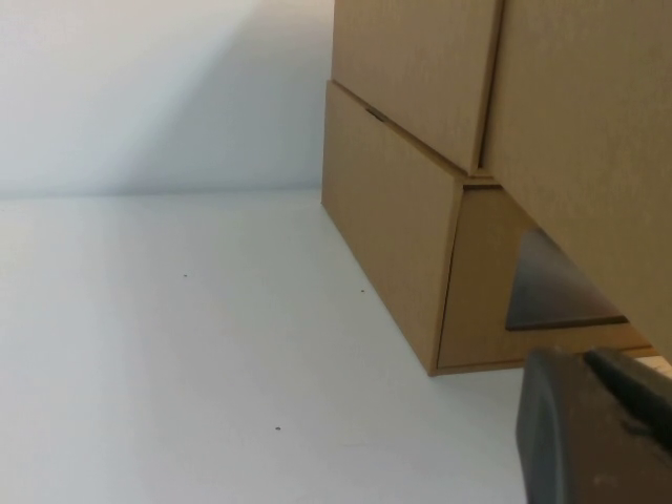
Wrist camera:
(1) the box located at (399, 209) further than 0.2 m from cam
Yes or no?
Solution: yes
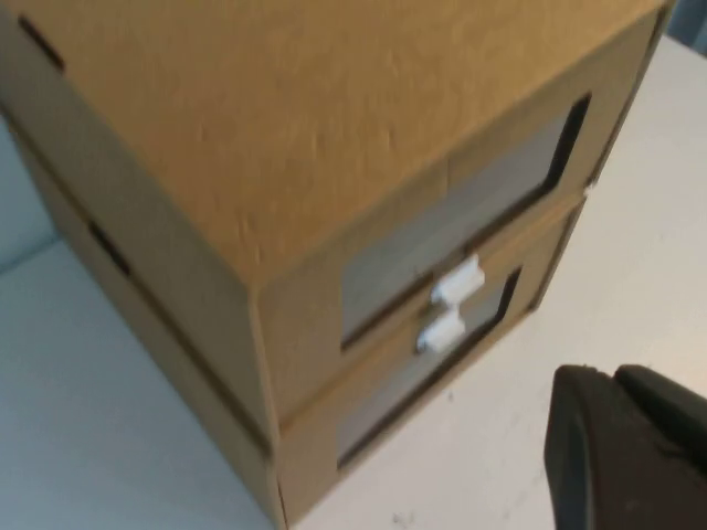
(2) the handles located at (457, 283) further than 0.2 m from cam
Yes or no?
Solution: yes
